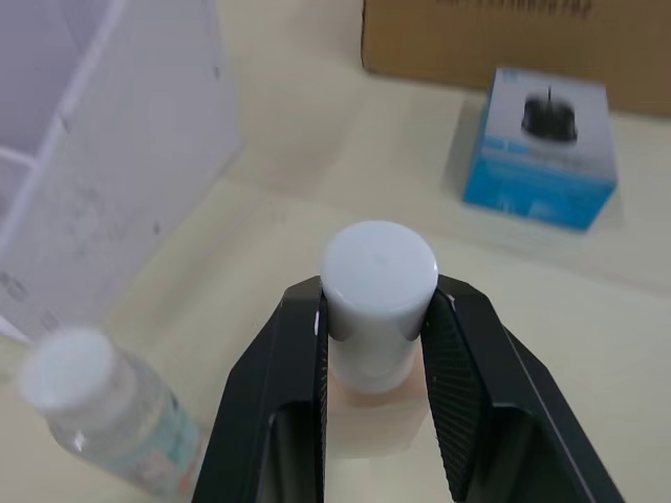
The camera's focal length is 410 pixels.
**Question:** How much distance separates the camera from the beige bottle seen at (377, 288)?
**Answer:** 8.2 centimeters

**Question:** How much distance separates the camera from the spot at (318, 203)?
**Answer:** 28.8 centimeters

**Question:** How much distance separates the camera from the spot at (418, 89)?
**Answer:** 37.9 centimeters

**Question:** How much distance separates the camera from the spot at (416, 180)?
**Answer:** 30.4 centimeters

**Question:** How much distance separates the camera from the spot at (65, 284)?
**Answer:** 19.8 centimeters

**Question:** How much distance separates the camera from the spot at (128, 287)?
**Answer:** 24.3 centimeters

